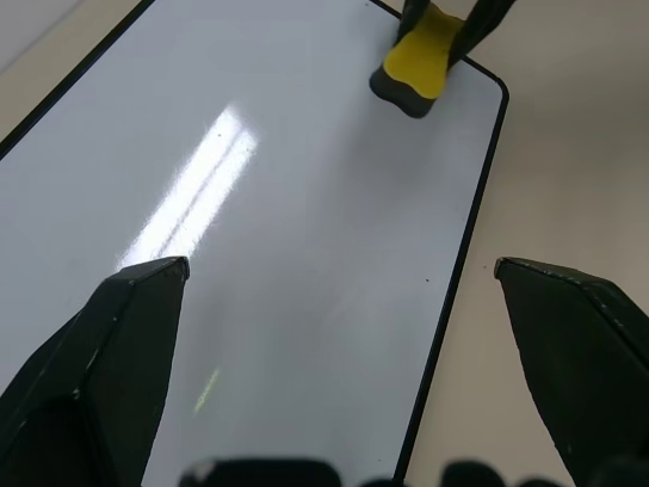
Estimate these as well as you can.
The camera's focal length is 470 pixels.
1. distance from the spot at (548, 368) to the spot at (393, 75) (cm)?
17.9 centimeters
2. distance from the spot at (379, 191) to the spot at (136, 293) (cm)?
16.3 centimeters
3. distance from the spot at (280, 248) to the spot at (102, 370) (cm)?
13.4 centimeters
